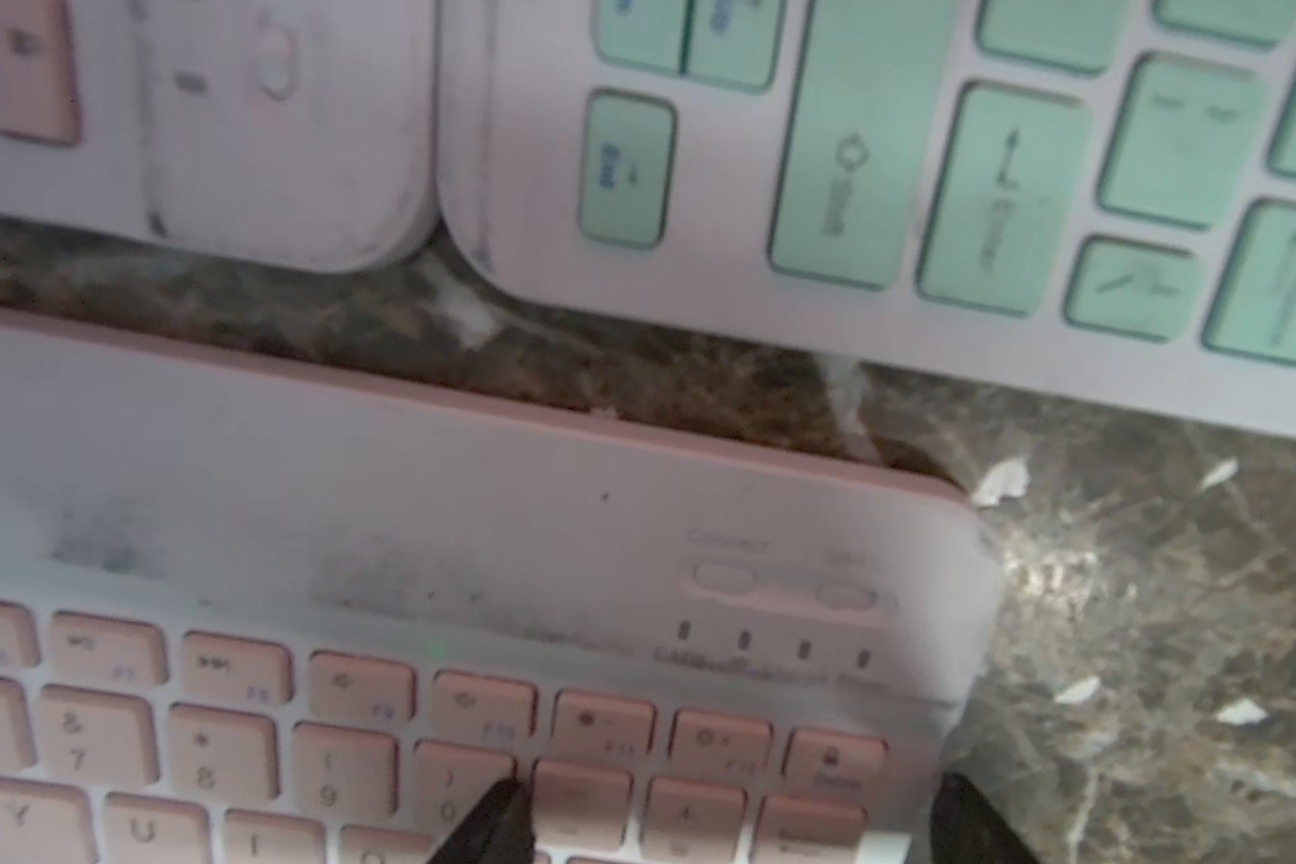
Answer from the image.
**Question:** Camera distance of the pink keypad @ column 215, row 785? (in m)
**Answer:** 0.095 m

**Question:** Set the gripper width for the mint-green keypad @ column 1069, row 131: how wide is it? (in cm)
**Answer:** 1.5 cm

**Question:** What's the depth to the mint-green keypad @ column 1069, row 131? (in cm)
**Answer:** 6.9 cm

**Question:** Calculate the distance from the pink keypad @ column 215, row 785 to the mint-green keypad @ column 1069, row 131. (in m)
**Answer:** 0.137 m

